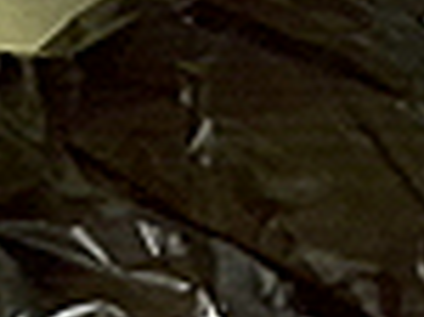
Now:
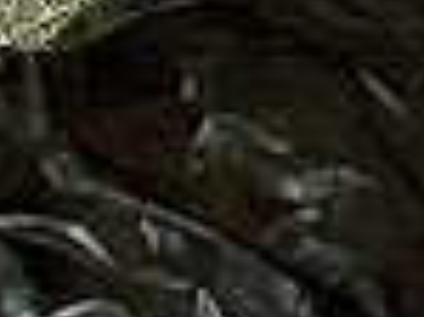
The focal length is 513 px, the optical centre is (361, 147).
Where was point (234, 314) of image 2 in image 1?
moved
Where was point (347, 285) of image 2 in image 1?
moved
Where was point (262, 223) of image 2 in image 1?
moved
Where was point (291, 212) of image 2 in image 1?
moved
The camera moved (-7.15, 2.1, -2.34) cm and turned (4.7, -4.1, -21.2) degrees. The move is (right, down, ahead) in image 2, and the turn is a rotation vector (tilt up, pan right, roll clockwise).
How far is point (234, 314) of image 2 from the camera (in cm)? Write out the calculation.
Match in image 1: it moved, so can't triangulate
Estimated depth ≈ 12.6 cm
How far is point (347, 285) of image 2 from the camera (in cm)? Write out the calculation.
Match in image 1: it moved, so can't triangulate
Estimated depth ≈ 12.8 cm
